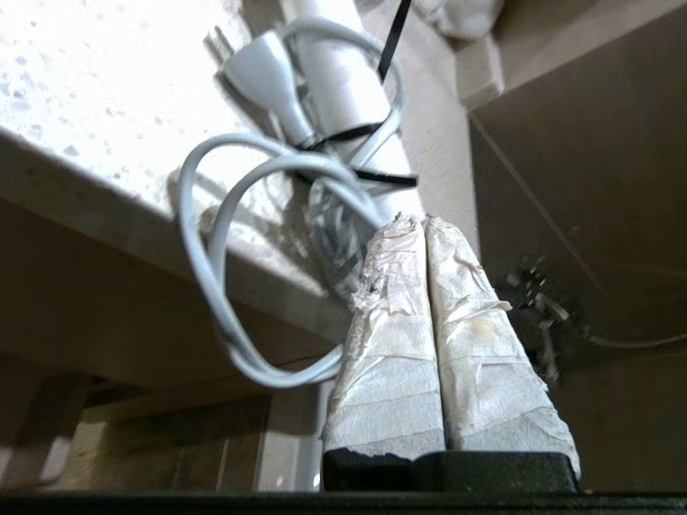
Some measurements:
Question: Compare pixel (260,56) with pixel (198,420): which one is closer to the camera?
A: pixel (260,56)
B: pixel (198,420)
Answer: A

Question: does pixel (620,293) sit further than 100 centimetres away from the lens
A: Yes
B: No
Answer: B

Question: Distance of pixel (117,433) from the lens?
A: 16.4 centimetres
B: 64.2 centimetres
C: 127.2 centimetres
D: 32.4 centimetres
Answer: B

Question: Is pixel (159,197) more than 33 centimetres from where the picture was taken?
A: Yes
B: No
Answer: B

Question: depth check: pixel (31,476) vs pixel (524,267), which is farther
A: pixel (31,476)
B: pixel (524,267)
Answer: B

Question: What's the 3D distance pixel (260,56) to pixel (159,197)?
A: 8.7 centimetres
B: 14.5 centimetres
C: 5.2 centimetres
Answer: A

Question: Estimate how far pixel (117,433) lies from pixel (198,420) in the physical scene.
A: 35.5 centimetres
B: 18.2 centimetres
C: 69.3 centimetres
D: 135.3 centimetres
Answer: B

